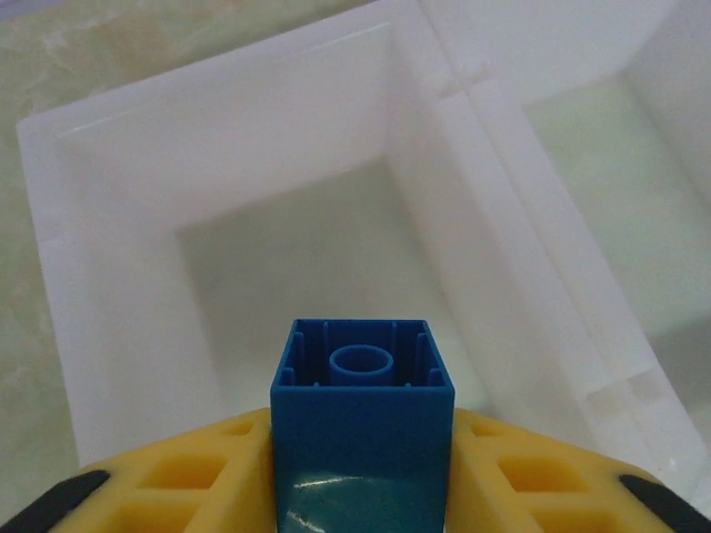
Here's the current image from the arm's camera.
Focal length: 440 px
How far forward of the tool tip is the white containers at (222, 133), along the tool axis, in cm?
7.5

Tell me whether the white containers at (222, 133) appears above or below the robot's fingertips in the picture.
Above

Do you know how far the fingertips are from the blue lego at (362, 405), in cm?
2.2

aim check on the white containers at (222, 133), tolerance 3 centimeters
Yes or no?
No

